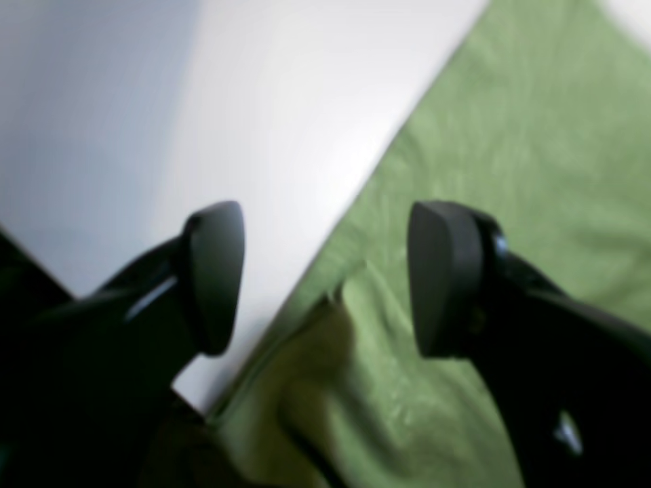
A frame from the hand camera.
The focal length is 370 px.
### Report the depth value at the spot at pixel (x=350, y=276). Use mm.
The spot at pixel (x=350, y=276) has a depth from the camera of 188 mm.

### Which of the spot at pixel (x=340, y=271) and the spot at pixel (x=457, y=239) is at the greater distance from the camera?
Depth comparison of the spot at pixel (x=340, y=271) and the spot at pixel (x=457, y=239): the farther is the spot at pixel (x=340, y=271).

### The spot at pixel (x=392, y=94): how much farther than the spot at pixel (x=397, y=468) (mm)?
With the spot at pixel (x=397, y=468) set to zero depth, the spot at pixel (x=392, y=94) sits at 54 mm.

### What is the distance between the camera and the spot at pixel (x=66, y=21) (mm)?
The distance from the camera to the spot at pixel (x=66, y=21) is 187 mm.

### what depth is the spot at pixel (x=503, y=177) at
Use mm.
The estimated depth of the spot at pixel (x=503, y=177) from the camera is 226 mm.

